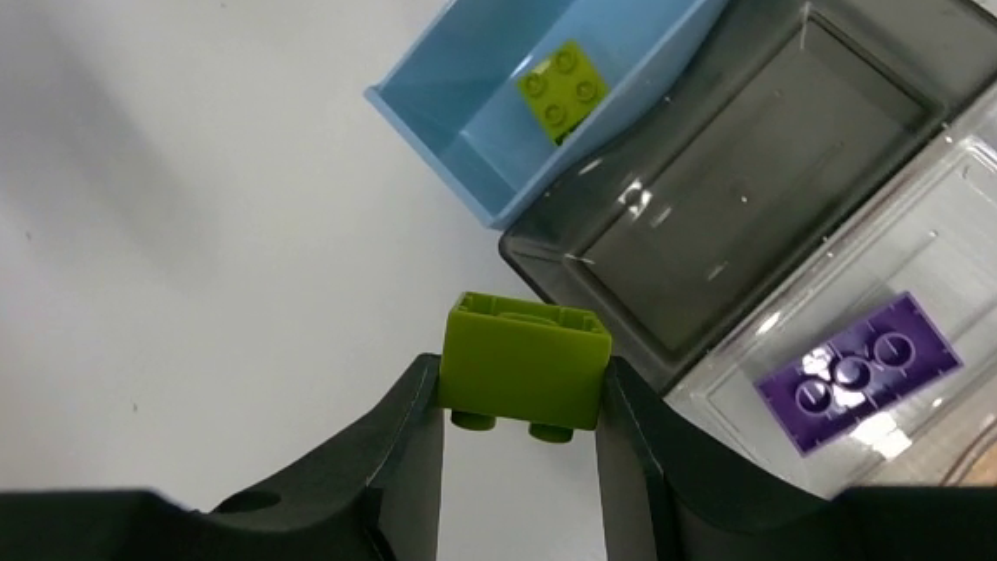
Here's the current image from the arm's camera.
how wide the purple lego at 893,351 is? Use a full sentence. To fit around the purple lego at 893,351, the fingers should spread 1.2 inches.
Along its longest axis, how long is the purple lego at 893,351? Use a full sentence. End to end, the purple lego at 893,351 spans about 2.4 inches.
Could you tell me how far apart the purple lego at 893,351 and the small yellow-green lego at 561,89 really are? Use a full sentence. The actual distance between the purple lego at 893,351 and the small yellow-green lego at 561,89 is close to 6.4 inches.
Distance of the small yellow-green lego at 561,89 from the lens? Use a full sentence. The small yellow-green lego at 561,89 sits 11.3 inches from the camera.
